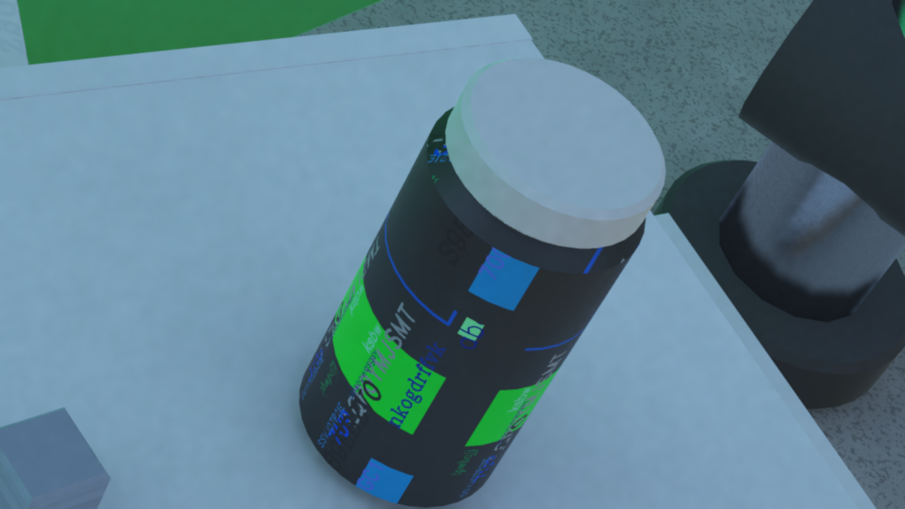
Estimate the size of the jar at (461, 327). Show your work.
True size: about 13.8 cm
Endpoints: (374, 495), (593, 76)
Size in pixels = sqrt((593 - 374)^2 + (495 - 76)^2) = 473 px
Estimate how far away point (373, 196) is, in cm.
74.0
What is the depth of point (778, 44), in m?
1.27
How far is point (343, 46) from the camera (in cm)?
78.6
